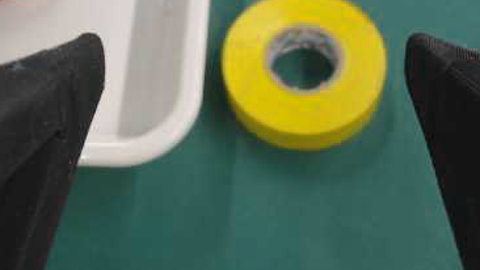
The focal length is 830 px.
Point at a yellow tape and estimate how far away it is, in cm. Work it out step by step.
Location: (290, 118)
Opposite edges: (223, 70), (386, 70)
Apparent size = 386 - 223 = 163 px
Physical size ≈ 7.4 cm
Distance from the camera = focal length · physical size / apparent size = 830 · 7.4 / 163 = 37.7 cm
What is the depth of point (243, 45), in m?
0.39
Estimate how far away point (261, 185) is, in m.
0.37
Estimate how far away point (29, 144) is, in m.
0.12
